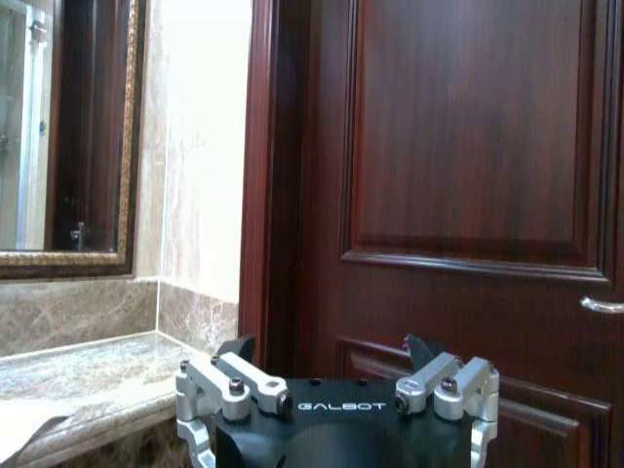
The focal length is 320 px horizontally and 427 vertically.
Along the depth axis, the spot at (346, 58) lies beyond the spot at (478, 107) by 16.4cm.
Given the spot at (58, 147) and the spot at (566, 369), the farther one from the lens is the spot at (58, 147).
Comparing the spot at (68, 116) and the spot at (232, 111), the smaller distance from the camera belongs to the spot at (232, 111).
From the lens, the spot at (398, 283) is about 61.5cm away.
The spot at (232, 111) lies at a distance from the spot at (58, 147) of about 128.1cm.
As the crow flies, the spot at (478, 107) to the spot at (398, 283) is 27.2cm.
